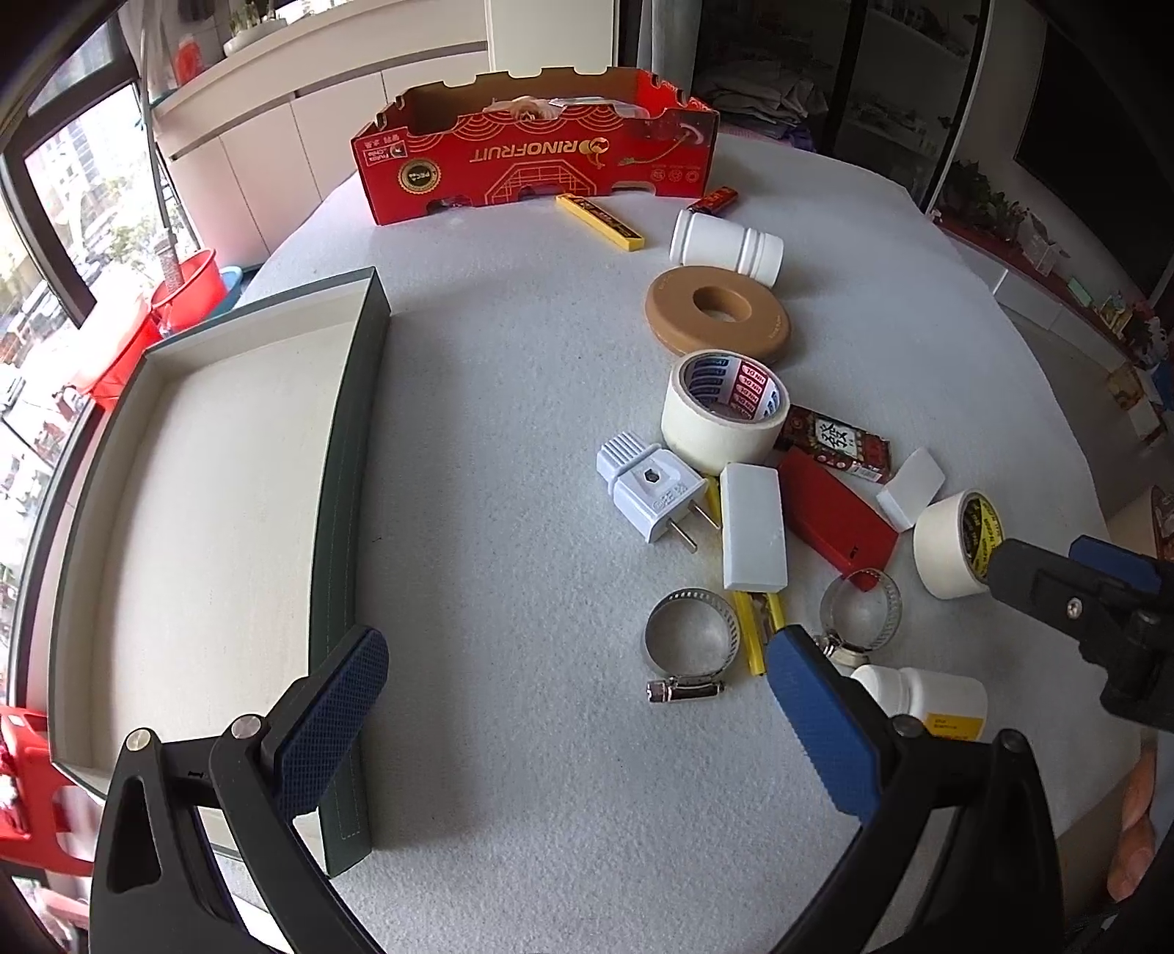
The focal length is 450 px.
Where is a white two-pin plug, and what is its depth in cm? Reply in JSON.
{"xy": [654, 492], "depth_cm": 16.8}
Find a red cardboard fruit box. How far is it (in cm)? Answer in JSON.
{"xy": [536, 158], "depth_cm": 27.5}
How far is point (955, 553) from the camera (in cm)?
13.9
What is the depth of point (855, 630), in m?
0.157
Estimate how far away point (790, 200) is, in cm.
33.1
